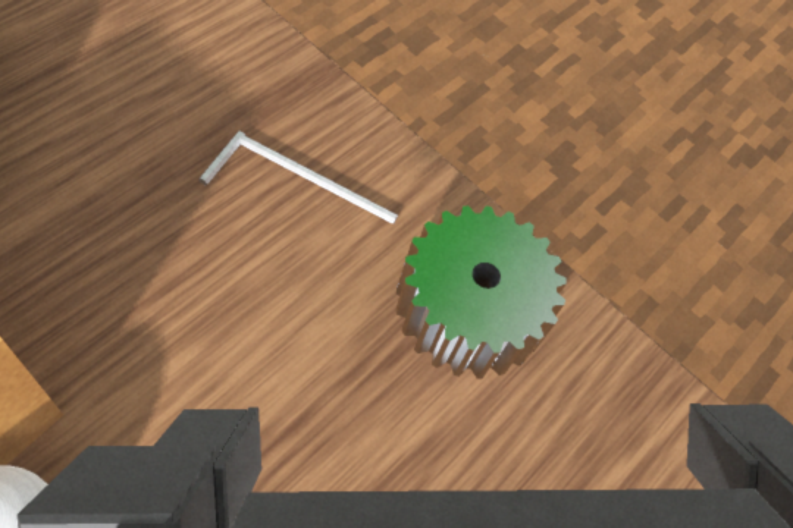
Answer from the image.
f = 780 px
Question: Is the gripper going to be short of the gear even after moving 5.4 cm in the direction it points?
Answer: yes

Question: The distance from the gripper fingertips to the hex key is what?
Answer: 14.0 cm

Question: After going 20 cm forward, am I still short of the spot at (x=598, y=299)?
Answer: no

